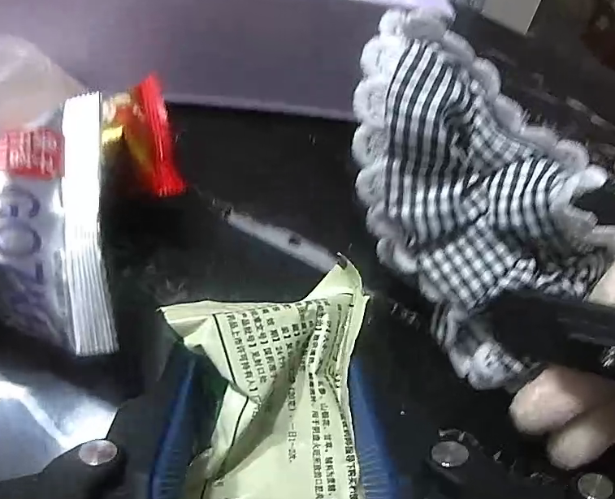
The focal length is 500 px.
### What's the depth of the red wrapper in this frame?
About 15.0 cm

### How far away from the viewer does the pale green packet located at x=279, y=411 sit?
About 11.2 cm

